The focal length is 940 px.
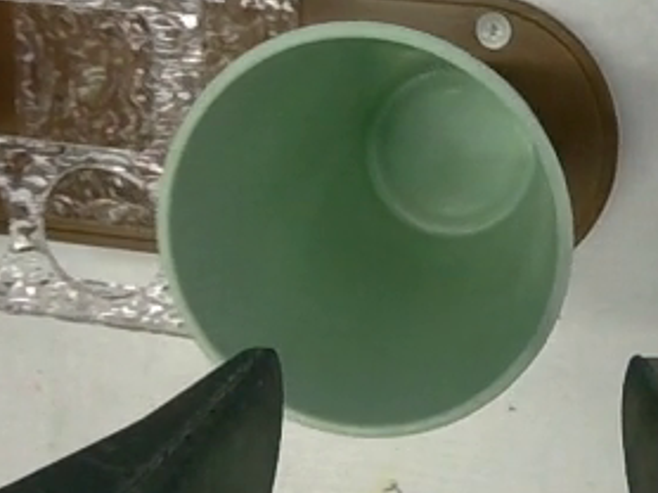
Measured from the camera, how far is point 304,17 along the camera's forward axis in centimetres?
31.6

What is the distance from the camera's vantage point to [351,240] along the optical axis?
28.8 centimetres

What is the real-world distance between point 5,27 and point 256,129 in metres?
0.160

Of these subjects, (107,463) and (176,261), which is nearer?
(107,463)

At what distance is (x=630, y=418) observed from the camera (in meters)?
0.138

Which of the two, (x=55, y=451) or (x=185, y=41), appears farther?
(x=55, y=451)

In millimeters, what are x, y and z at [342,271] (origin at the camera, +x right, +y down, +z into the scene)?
(4, 7, 270)

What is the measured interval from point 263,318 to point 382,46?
73 mm

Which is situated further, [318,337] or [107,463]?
[318,337]

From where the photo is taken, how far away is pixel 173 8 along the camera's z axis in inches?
9.34

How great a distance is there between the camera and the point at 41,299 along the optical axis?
27.4cm

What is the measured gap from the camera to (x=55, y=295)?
0.272m

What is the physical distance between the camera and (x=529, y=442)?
35.7cm

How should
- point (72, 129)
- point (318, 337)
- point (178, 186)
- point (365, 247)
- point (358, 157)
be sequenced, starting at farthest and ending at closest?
1. point (72, 129)
2. point (358, 157)
3. point (365, 247)
4. point (318, 337)
5. point (178, 186)

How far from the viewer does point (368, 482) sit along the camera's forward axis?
380 mm

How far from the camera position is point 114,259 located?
0.887 feet

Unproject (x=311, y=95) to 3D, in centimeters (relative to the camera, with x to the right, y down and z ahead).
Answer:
(-0.4, -3.8, 24.1)

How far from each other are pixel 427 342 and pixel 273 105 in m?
0.070

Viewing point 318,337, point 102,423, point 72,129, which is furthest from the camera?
point 102,423

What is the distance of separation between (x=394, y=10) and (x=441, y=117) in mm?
38

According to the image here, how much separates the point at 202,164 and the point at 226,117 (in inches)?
0.47

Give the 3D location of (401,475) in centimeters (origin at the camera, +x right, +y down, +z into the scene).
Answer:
(2.9, 9.2, 37.5)

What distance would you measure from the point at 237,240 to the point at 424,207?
0.355 ft
